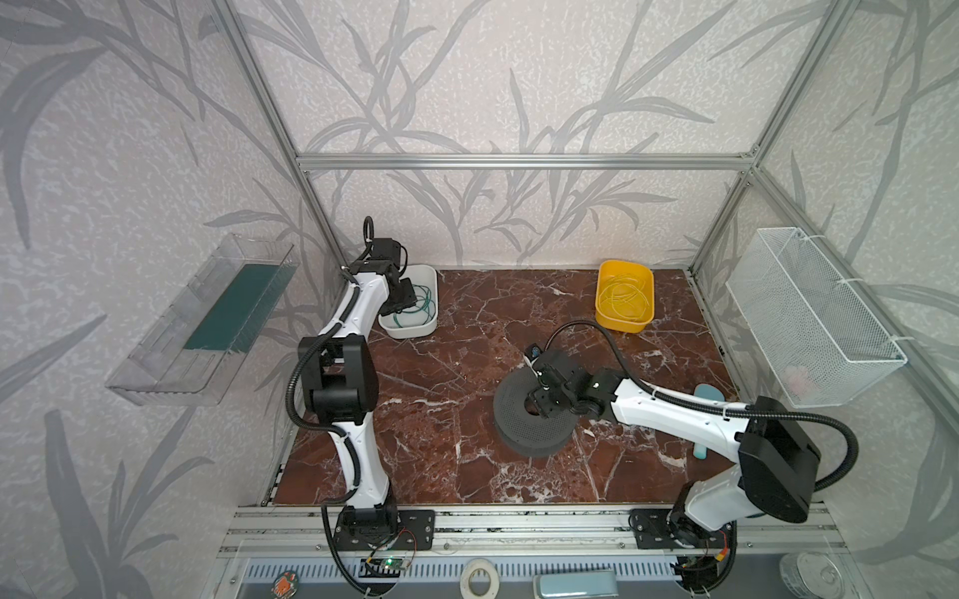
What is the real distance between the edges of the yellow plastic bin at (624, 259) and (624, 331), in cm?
24.9
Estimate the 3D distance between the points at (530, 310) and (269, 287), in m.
0.683
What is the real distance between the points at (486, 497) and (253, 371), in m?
0.597
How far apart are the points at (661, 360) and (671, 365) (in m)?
0.028
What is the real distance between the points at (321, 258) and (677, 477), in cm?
113.6
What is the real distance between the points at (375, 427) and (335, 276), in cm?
57.3
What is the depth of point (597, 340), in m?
1.062
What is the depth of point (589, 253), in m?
1.249
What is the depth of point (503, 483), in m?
0.816
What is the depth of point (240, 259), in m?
0.796
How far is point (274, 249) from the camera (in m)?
0.890
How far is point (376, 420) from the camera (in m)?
0.906
